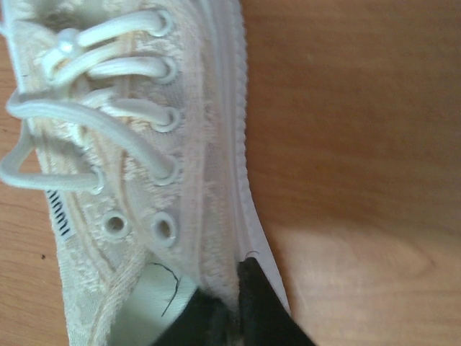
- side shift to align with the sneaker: 3.9 centimetres left
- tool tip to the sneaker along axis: 3.1 centimetres
